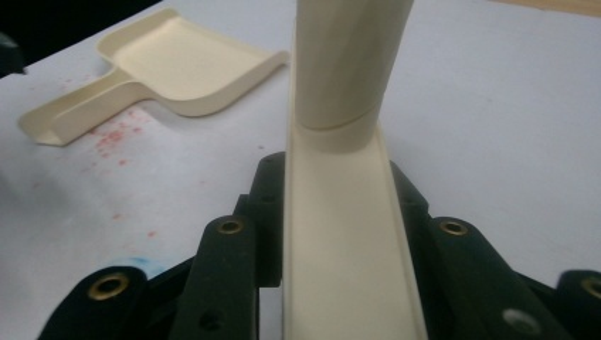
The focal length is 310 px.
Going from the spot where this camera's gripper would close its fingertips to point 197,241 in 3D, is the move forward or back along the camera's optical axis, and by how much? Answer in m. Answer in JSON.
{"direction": "forward", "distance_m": 0.054}

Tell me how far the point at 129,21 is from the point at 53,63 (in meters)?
0.090

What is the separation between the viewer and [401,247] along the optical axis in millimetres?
72

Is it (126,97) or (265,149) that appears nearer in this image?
(265,149)

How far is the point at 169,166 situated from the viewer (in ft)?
0.671

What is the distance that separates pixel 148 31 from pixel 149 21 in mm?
11

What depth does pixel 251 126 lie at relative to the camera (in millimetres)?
220

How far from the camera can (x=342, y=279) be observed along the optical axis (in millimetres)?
67

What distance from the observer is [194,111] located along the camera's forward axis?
225mm

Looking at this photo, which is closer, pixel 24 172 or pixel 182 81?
pixel 24 172

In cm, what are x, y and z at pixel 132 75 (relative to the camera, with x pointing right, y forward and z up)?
(-13.6, 24.9, 7.6)

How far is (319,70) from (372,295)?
0.053 meters

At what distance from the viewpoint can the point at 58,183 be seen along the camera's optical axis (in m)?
0.205

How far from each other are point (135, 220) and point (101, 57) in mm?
188

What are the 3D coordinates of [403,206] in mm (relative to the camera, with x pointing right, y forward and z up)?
(28, 82, -10)

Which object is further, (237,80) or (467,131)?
(237,80)

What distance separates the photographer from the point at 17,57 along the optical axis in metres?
0.170

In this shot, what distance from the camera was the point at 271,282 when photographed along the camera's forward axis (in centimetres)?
7.4

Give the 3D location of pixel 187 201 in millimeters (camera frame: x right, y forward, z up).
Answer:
(-67, 184, -19)

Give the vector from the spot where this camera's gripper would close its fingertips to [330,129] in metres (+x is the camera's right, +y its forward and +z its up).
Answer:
(0.000, -0.022, 0.018)

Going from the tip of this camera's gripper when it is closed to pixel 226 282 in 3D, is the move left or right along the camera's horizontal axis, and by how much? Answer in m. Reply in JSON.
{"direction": "left", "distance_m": 0.022}

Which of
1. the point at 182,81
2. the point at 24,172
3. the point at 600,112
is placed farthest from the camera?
the point at 182,81

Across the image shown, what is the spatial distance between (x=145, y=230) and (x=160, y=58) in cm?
18.8

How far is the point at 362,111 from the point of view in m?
0.085

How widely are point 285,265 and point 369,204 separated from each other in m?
0.027

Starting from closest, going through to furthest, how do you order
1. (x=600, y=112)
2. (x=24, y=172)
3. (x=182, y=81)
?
(x=600, y=112)
(x=24, y=172)
(x=182, y=81)

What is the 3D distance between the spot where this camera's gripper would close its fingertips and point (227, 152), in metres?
0.112
